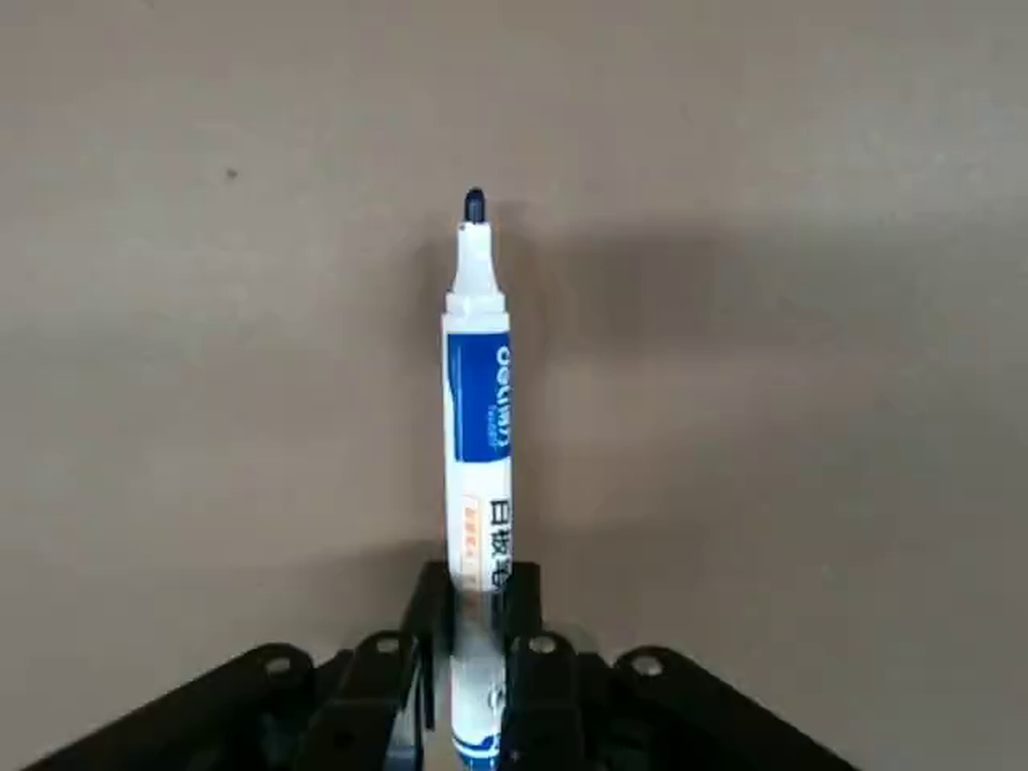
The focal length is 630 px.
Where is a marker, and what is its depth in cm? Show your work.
Location: (476, 322)
Edges: (445, 479), (509, 477)
Size in the image = √((509 − 445)² + (479 − 477)²) = 64 px
Actual size ≈ 1.4 cm
Distance = focal length × actual size ÷ size in the image = 630 × 1.4 ÷ 64 = 13.8 cm
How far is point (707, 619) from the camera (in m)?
0.170
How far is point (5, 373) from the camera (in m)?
0.158
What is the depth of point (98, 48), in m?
0.144
